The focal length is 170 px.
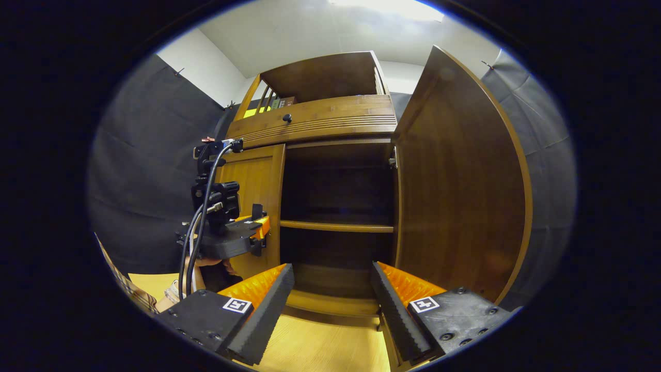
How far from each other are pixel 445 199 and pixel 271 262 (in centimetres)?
41.7

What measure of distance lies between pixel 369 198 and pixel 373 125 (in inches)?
16.81

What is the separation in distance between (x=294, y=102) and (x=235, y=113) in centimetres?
69.1

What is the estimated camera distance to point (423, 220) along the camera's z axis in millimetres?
192

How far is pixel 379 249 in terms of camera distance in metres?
0.667

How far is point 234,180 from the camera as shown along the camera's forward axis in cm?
44.3

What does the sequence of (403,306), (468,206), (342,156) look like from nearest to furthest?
(403,306) → (468,206) → (342,156)

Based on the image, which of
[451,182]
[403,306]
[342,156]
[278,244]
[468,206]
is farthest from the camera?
[342,156]

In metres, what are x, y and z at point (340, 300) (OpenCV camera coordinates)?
(0.028, 0.398, 0.413)

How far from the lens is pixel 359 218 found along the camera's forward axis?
2.333 feet

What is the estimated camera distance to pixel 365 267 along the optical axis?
2.167 feet

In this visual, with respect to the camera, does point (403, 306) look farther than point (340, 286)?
No

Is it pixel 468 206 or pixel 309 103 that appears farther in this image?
pixel 309 103

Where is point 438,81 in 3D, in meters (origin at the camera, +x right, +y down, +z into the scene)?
(0.116, -0.134, 0.114)

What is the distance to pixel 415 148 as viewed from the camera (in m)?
0.220

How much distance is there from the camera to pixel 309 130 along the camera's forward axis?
399mm

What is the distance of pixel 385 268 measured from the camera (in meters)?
0.127

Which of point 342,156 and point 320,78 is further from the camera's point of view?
point 320,78

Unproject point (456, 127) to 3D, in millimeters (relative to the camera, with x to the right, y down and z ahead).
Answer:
(115, -65, 109)

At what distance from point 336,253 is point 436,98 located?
0.729m

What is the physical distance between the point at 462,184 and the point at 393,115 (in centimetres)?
31.3

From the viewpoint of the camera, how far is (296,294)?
444mm

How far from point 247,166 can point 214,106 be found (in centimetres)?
110.4
